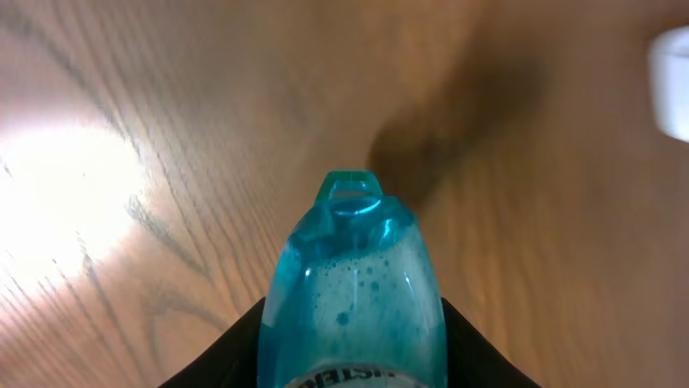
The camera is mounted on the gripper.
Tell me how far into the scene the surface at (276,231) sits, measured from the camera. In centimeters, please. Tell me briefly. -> The surface at (276,231) sits 24.9 cm from the camera.
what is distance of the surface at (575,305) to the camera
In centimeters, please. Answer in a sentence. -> From where the picture was taken, the surface at (575,305) is about 31.4 cm away.
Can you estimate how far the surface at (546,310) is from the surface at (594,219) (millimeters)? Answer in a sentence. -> The actual distance between the surface at (594,219) and the surface at (546,310) is close to 91 mm.
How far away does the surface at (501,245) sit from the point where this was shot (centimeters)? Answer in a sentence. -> The surface at (501,245) has a depth from the camera of 28.2 cm.
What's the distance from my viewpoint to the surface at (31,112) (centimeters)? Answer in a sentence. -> Measured from the camera, the surface at (31,112) is 20.5 cm away.
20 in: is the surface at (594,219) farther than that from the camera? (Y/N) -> N
